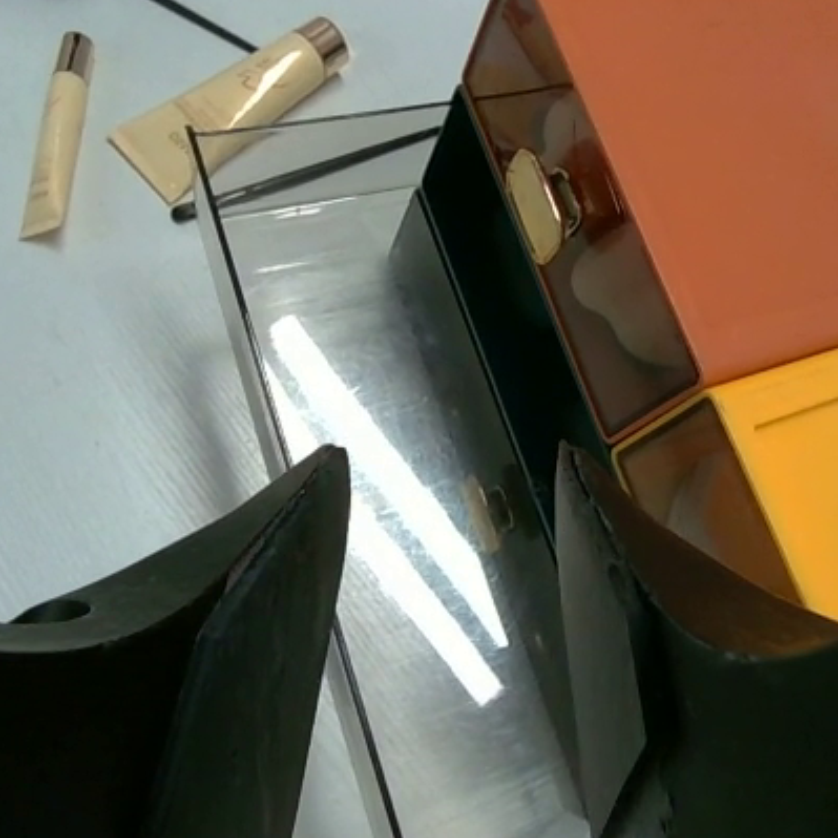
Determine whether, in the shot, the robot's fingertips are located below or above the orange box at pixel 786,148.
below
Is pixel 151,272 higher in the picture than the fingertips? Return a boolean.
true
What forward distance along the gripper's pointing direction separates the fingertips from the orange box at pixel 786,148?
about 6.3 inches
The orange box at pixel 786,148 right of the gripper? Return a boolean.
true
